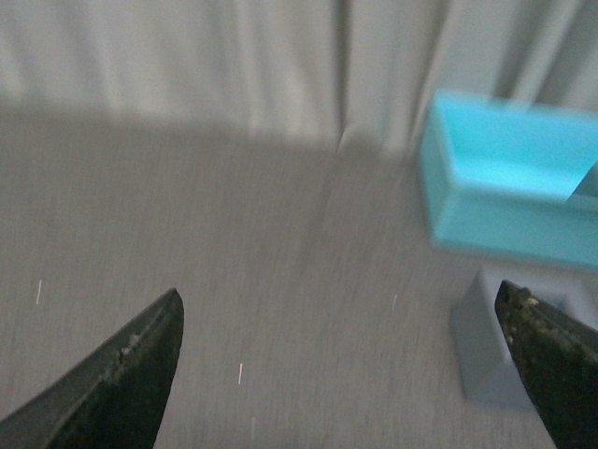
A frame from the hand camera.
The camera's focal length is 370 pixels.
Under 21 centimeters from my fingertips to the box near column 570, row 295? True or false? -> false
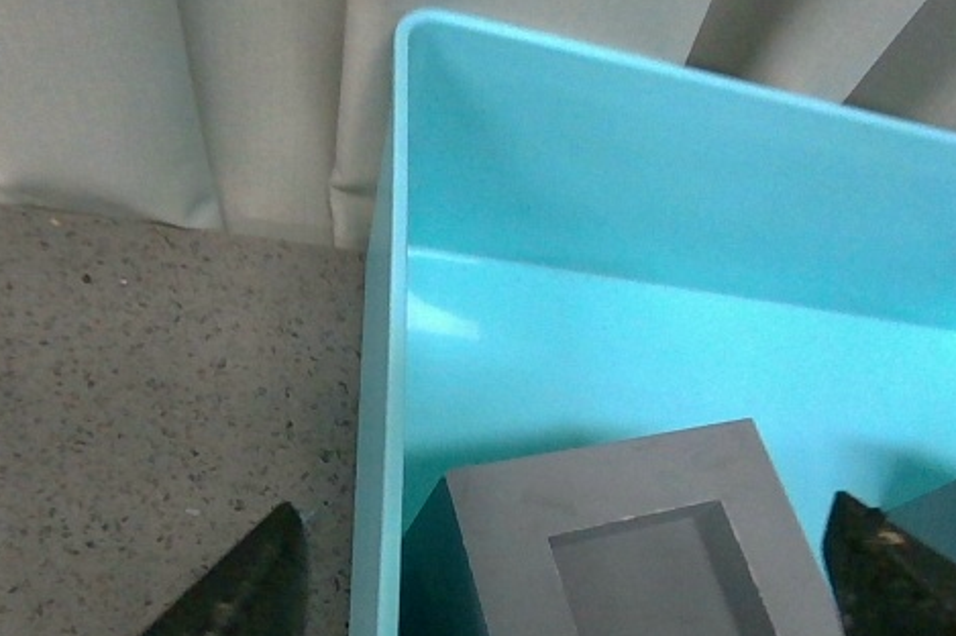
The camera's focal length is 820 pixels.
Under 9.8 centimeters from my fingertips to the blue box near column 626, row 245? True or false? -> false
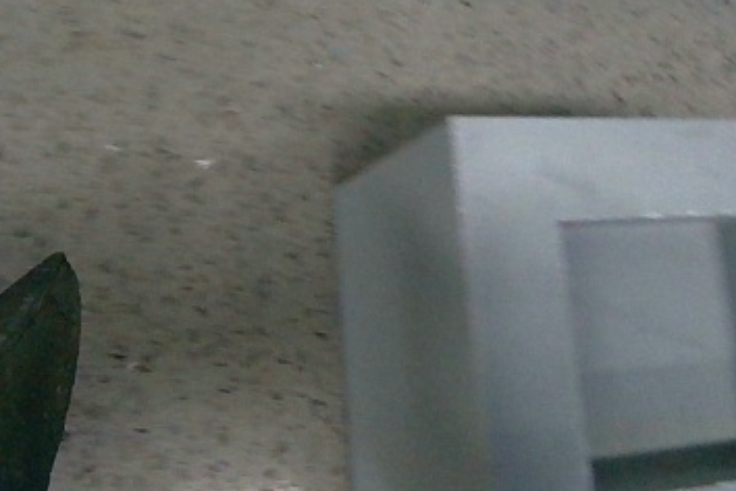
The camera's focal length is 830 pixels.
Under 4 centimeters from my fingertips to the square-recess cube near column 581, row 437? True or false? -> false
